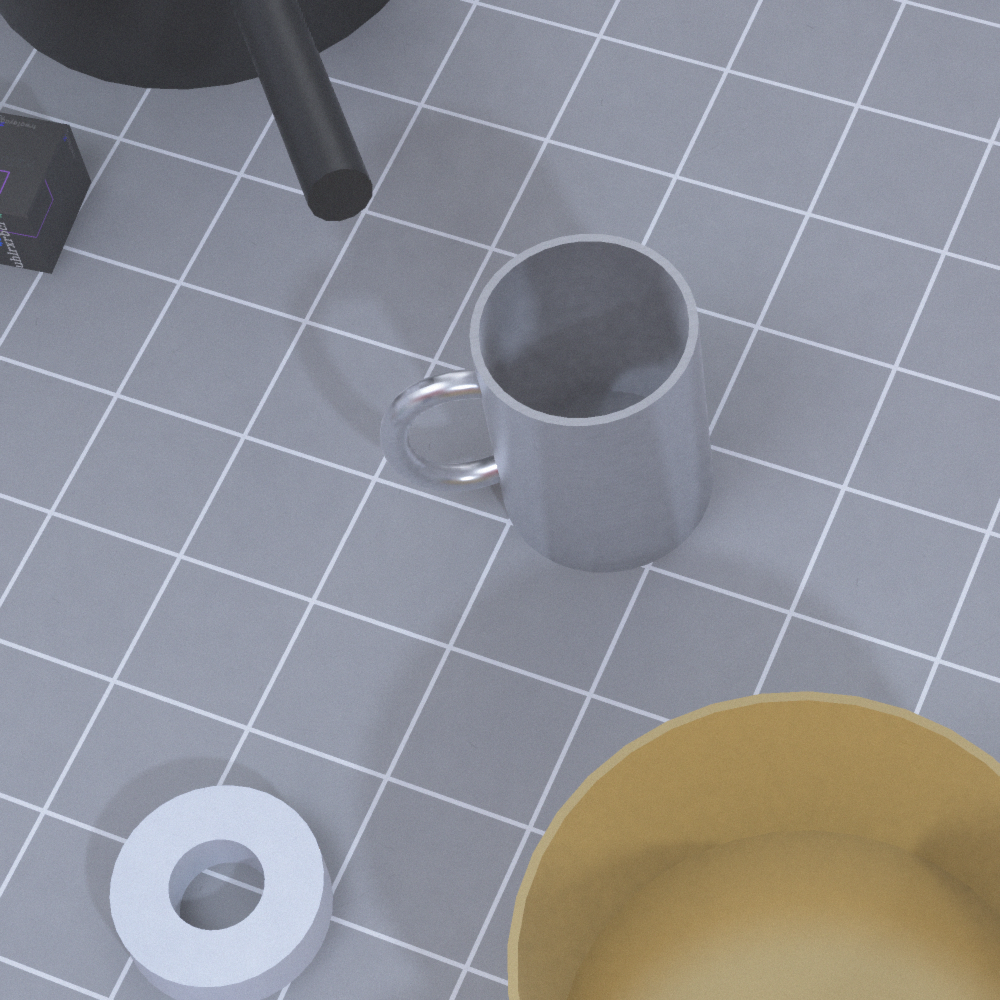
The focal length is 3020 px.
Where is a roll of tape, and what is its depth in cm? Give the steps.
Position in the image: (197, 847)
Endpoints: (110, 892), (332, 892)
Span in the image = 332 - 110 = 222 px
Physical span ≈ 7.3 cm
Distance = focal length * physical span / span in the image = 3020 * 7.3 / 222 = 99.3 cm
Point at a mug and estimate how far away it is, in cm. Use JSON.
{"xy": [580, 362], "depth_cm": 106.7}
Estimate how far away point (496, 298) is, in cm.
100.4
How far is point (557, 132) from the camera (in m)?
1.15
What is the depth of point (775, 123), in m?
1.14
